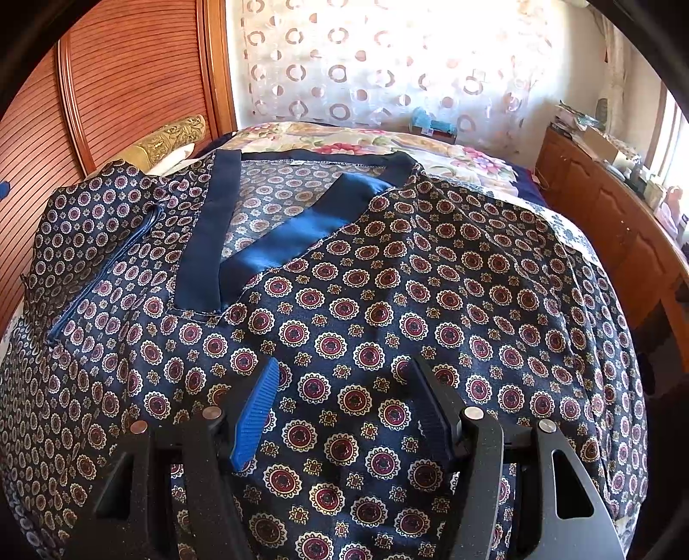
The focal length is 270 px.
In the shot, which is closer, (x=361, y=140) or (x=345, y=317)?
(x=345, y=317)

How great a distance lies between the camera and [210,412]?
0.223 feet

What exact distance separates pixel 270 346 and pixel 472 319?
0.096 m

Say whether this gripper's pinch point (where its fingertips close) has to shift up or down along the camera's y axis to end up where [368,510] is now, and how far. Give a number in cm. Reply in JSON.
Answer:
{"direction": "down", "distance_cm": 3.9}

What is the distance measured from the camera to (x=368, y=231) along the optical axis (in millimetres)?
162

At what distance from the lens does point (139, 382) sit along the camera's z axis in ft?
0.302

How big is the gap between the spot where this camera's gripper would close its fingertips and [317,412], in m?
0.037

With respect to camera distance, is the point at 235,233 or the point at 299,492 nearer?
the point at 299,492

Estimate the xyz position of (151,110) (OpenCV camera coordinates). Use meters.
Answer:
(-0.661, -0.640, 0.583)

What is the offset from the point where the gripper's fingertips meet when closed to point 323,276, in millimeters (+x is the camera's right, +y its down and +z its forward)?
(-11, -46, 10)

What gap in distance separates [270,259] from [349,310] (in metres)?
0.054

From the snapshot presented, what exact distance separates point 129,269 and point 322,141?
3.450ft

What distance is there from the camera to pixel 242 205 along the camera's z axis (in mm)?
184

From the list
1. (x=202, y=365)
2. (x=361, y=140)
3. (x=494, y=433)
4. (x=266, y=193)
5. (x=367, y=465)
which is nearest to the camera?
(x=494, y=433)

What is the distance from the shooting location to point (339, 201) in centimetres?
18.2

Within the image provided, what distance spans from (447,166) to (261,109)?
5.036 ft

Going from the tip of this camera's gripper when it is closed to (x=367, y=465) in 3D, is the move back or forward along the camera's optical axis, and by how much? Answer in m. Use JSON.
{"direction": "back", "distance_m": 0.048}

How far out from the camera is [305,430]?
3.55 inches

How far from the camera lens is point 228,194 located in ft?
0.630

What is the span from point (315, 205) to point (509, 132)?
6.256 feet

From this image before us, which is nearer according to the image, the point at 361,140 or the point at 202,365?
the point at 202,365

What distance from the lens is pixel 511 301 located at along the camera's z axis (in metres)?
0.129

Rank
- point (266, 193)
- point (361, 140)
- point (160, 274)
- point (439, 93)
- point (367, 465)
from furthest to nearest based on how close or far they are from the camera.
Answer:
1. point (439, 93)
2. point (361, 140)
3. point (266, 193)
4. point (160, 274)
5. point (367, 465)

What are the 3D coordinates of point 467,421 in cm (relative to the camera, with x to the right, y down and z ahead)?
(3.6, 3.7, 6.6)

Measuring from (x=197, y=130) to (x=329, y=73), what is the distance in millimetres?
1645

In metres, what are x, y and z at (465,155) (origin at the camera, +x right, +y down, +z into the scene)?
(0.514, -0.579, 0.928)

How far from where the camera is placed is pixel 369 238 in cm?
15.8
